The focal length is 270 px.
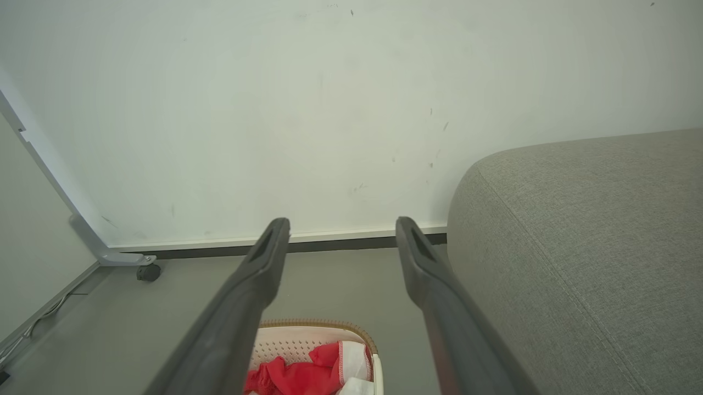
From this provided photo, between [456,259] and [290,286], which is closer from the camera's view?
[456,259]

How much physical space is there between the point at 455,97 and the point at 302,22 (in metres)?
0.339

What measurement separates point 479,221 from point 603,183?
0.508 ft

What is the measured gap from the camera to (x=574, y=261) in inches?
10.08

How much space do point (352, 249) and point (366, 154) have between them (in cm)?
29.5

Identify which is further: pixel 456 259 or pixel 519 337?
pixel 456 259

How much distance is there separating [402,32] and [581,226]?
0.449 m

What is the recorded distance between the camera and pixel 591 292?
0.230m

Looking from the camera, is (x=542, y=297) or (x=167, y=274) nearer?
(x=542, y=297)

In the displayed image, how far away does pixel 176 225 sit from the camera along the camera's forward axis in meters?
0.804

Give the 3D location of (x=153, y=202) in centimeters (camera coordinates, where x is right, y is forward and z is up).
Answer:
(-58.4, 76.3, 4.8)

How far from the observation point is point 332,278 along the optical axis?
717mm

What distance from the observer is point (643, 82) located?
19.31 inches

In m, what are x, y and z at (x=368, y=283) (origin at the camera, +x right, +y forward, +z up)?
(0.042, 0.687, -0.168)

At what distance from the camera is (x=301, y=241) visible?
77.6 centimetres

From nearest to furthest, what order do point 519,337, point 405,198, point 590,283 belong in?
1. point 590,283
2. point 519,337
3. point 405,198

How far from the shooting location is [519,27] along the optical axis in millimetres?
471

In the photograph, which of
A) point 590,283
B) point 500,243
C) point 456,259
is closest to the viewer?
point 590,283

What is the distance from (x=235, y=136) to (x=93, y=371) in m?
0.642

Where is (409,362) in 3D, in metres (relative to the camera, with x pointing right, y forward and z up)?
(0.112, 0.512, -0.282)

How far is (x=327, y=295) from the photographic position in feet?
2.215

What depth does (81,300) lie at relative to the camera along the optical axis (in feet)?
2.520

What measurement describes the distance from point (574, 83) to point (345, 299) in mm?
677
